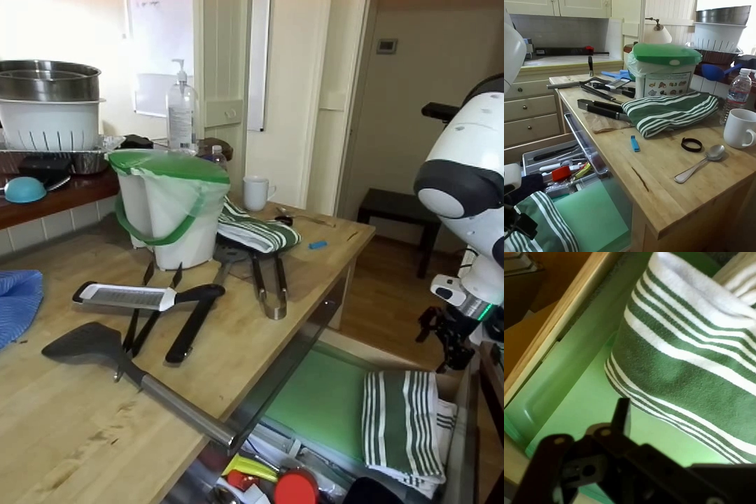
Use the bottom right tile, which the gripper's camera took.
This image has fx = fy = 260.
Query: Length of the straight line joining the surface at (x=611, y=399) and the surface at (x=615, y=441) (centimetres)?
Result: ~26.8 centimetres
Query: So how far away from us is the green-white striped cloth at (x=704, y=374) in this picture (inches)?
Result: ~10.8 inches
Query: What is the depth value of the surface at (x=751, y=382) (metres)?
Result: ~0.267 metres
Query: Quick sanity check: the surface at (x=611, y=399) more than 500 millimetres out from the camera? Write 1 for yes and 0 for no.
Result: 0
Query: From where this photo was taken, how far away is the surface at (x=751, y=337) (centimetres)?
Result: ~25.0 centimetres
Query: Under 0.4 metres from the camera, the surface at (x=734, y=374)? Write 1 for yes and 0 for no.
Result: 1
